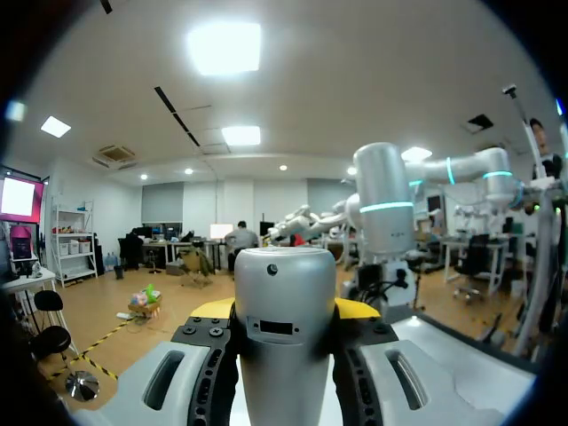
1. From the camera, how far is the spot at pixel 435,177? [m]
0.5 m
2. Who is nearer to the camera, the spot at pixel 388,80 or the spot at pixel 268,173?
the spot at pixel 388,80
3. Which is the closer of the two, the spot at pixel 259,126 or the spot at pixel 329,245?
the spot at pixel 259,126
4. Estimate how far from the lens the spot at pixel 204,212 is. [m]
4.5 m
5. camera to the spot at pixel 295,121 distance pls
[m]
2.5 m
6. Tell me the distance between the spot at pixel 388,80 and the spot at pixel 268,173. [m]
3.7 m
